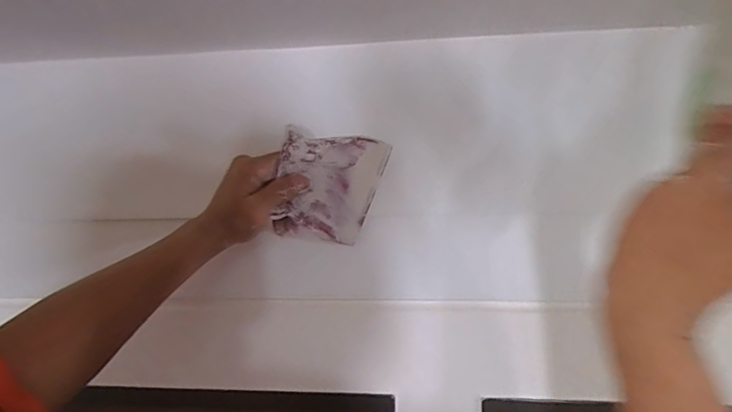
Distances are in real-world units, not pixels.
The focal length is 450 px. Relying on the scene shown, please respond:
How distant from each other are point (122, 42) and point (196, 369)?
0.375 metres

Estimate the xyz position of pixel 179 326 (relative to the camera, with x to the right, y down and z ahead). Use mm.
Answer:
(-227, 147, 548)

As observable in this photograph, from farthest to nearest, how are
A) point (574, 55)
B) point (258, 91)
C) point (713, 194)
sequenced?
point (258, 91) > point (574, 55) > point (713, 194)

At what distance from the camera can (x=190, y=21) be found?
40.7 centimetres

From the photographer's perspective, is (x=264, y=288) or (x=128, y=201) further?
(x=128, y=201)

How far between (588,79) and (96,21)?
46.6cm

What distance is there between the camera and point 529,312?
503mm

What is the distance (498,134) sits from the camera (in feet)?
1.561

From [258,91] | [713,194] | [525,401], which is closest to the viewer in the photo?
[713,194]

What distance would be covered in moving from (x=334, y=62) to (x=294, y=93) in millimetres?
72

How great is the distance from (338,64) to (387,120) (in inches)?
4.77

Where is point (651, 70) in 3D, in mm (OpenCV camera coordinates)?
(278, -132, 438)

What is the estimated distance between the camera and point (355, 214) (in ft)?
1.592

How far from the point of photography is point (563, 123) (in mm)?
472

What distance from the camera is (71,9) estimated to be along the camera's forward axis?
35.4 centimetres

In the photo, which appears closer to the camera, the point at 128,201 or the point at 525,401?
the point at 525,401

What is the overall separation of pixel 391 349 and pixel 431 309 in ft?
0.219

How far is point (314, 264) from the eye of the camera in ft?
1.672

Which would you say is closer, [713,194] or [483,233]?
[713,194]

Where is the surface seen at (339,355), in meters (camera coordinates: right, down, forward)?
(-0.031, 0.177, 0.532)

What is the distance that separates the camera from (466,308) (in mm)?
511

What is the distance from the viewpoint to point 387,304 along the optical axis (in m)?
0.520

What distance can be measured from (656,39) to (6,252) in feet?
2.612
